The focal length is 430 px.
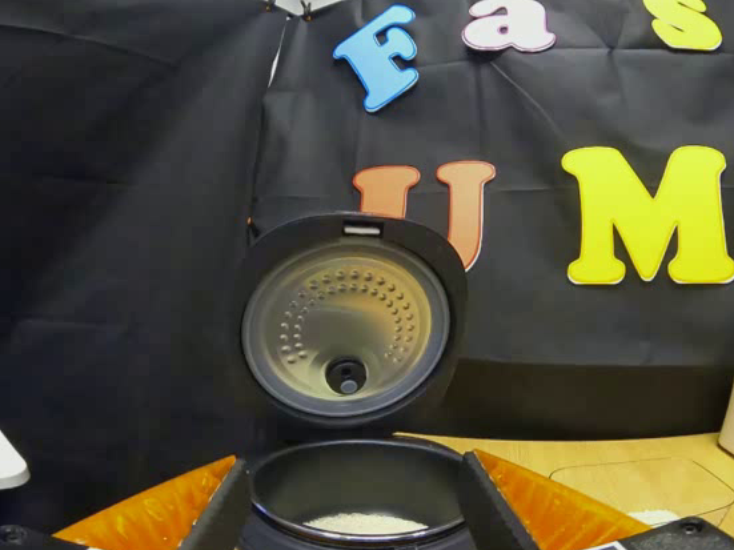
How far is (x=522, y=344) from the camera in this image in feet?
2.361

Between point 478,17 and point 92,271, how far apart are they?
1077 mm

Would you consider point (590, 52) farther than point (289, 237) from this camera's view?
Yes

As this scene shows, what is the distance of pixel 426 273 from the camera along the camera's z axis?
350 mm

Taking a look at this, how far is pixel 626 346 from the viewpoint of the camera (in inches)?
24.86

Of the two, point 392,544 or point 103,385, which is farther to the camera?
point 103,385

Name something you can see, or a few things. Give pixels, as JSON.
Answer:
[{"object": "clear rice container", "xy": [641, 484]}]

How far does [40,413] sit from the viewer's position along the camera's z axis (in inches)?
24.50

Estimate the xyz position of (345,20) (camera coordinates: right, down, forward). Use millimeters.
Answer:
(-57, -828, 1007)

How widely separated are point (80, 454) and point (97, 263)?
1.539 ft

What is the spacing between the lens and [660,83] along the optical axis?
597 millimetres

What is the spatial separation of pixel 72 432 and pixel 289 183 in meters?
0.809

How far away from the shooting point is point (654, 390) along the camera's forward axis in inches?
23.92

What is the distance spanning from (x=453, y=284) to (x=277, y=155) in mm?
788

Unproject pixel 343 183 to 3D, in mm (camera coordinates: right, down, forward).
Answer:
(-54, -237, 938)

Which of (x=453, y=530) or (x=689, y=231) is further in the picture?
(x=689, y=231)

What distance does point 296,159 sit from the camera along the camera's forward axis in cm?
98.0

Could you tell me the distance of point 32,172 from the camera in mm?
609
